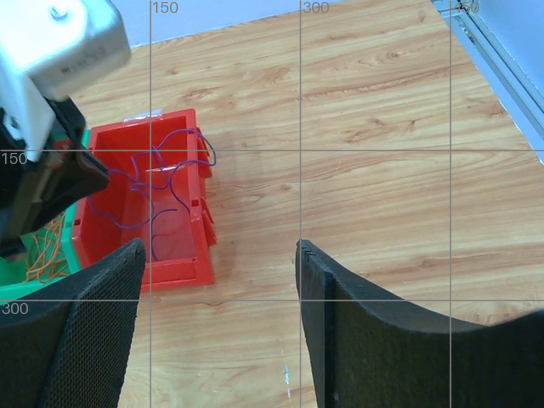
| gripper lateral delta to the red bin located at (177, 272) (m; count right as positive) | -0.048 |
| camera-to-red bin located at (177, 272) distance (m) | 0.338 |
